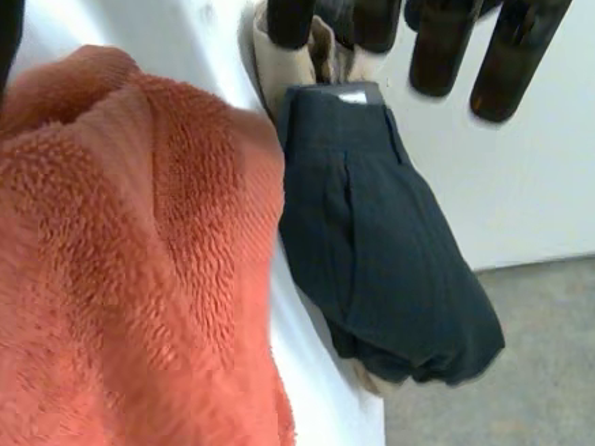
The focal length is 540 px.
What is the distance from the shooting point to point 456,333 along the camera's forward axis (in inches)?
17.02

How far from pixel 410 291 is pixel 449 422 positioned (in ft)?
1.21

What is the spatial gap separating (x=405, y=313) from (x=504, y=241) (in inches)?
18.07

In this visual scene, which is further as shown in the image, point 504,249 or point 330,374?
point 504,249

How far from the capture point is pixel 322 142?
1.231ft

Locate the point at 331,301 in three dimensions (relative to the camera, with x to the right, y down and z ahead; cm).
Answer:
(2.5, 5.9, 40.3)

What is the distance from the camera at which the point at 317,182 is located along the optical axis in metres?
0.37

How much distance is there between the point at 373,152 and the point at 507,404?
0.44m

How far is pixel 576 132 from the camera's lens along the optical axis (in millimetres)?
695

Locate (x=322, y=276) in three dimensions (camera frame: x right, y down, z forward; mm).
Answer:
(17, 39, 390)

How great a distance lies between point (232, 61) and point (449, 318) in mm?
254

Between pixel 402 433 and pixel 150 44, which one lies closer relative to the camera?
pixel 150 44

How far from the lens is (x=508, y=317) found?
2.562 feet

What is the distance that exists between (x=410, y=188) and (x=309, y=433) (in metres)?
0.20

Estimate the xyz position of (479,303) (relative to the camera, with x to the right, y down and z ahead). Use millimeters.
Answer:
(153, 68, 456)

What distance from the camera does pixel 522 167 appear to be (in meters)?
0.73

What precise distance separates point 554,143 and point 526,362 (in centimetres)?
29.1

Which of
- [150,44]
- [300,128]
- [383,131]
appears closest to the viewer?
[150,44]

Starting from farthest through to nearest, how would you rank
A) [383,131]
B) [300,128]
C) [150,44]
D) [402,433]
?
[402,433], [383,131], [300,128], [150,44]

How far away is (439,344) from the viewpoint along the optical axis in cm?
43.0

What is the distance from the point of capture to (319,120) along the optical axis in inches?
14.91

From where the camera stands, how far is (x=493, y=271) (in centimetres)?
84.1

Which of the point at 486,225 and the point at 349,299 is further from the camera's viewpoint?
the point at 486,225
